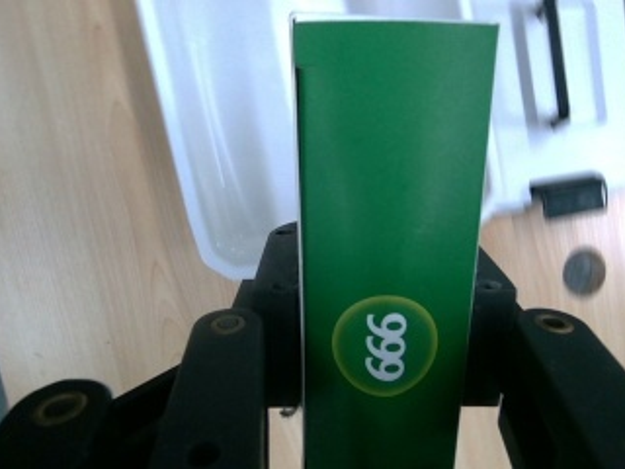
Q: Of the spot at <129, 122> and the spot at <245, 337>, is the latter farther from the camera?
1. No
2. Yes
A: 1. No
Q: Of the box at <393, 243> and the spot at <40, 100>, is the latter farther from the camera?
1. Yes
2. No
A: 1. Yes
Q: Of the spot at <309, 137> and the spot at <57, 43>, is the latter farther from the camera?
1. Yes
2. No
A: 1. Yes
